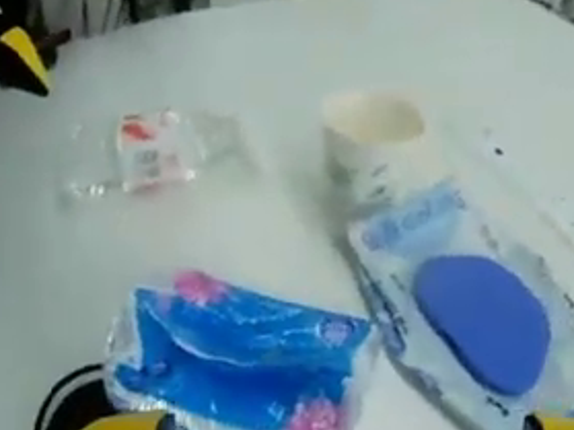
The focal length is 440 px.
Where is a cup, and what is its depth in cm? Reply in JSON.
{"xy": [381, 159], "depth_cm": 28.2}
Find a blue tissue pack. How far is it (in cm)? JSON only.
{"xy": [258, 375], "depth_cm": 21.4}
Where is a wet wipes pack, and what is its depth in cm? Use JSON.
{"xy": [482, 330], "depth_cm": 26.0}
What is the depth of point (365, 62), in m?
0.528
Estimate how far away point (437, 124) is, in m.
0.440
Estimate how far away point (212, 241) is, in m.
0.310
